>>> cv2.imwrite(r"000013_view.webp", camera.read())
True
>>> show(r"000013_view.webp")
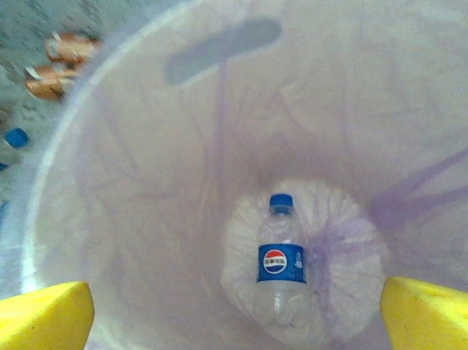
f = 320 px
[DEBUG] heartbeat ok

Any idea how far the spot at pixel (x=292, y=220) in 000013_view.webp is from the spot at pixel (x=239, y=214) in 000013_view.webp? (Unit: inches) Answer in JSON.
{"answer_in": 2.8}
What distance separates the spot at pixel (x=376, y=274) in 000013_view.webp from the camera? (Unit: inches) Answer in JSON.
{"answer_in": 15.1}
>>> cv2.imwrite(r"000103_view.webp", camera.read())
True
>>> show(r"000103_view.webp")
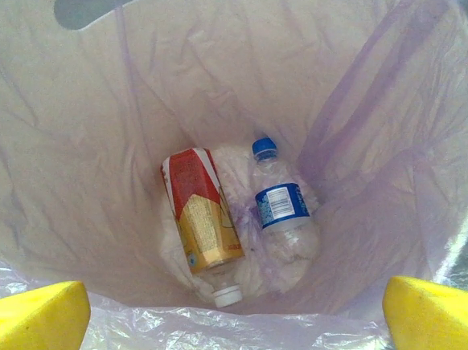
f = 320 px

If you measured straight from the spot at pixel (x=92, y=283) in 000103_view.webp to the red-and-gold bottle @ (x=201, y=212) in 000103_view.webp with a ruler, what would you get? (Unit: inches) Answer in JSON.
{"answer_in": 5.2}
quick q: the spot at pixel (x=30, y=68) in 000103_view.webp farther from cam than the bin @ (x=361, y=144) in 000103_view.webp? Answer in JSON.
{"answer": false}
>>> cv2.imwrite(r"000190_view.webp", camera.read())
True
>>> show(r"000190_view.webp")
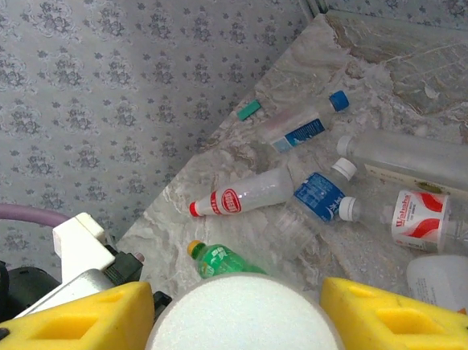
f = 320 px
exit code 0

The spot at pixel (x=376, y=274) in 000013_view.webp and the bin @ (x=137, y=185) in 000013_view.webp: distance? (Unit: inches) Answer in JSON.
{"answer_in": 12.3}
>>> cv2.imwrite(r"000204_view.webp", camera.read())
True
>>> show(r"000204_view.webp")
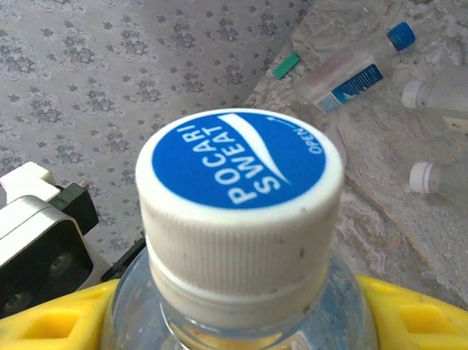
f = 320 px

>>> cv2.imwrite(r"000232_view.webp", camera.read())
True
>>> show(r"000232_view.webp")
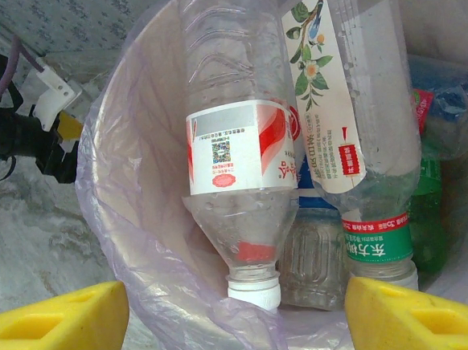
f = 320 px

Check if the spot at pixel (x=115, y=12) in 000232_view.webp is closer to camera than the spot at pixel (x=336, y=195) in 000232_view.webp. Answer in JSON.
{"answer": false}
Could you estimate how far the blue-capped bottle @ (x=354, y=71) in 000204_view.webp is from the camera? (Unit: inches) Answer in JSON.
{"answer_in": 16.1}
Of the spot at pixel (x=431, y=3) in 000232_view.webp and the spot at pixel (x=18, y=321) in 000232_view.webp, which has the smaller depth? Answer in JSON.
{"answer": "spot at pixel (x=18, y=321) in 000232_view.webp"}
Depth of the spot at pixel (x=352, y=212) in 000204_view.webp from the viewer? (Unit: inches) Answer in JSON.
{"answer_in": 15.7}
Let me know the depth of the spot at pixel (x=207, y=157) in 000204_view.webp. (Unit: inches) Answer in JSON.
{"answer_in": 2.4}
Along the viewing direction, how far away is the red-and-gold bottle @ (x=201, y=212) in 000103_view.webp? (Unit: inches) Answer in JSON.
{"answer_in": 13.8}
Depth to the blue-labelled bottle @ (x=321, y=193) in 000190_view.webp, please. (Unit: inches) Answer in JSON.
{"answer_in": 16.8}
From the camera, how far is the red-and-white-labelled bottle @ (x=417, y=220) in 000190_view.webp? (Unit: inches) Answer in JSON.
{"answer_in": 13.6}
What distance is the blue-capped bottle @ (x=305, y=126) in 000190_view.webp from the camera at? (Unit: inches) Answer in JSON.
{"answer_in": 20.4}
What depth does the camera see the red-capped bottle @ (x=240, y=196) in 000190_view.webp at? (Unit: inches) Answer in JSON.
{"answer_in": 20.5}
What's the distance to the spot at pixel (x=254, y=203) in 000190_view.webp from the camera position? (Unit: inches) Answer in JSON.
{"answer_in": 20.3}
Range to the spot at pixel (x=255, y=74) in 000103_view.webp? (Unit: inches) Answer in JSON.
{"answer_in": 11.4}
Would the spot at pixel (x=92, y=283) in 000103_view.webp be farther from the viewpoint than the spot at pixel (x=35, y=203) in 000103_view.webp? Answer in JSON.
{"answer": true}
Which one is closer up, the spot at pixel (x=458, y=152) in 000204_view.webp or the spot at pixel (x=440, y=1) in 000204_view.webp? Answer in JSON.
{"answer": "spot at pixel (x=458, y=152) in 000204_view.webp"}
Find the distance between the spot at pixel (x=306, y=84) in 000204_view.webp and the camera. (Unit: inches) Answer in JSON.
{"answer_in": 17.7}
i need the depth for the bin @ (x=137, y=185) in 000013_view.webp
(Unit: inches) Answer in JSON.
{"answer_in": 9.0}
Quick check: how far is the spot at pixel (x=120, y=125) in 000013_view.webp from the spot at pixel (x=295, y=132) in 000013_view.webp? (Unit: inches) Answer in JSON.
{"answer_in": 6.7}
